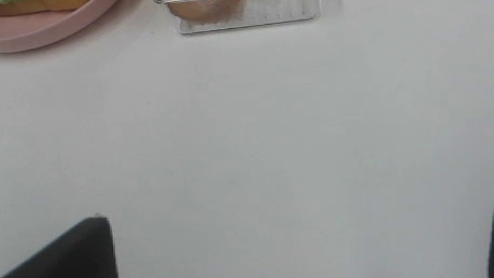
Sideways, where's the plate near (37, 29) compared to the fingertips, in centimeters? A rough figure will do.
left 21 cm

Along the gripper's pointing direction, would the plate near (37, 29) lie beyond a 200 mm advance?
yes

